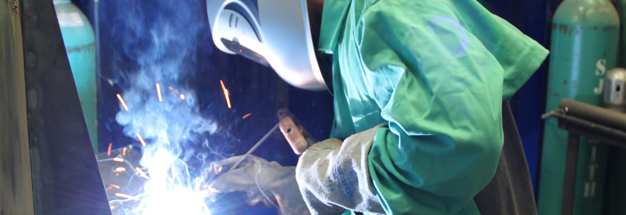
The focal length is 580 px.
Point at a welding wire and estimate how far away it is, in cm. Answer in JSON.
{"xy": [255, 146], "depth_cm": 116.0}
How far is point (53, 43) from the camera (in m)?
0.59
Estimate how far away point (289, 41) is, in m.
0.90
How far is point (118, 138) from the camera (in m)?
1.10
